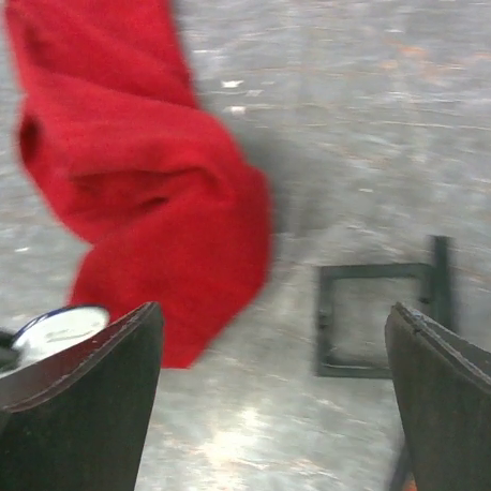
How far is the round white brooch near (x=60, y=325) from the end effector fingertips? Answer: about 105 millimetres
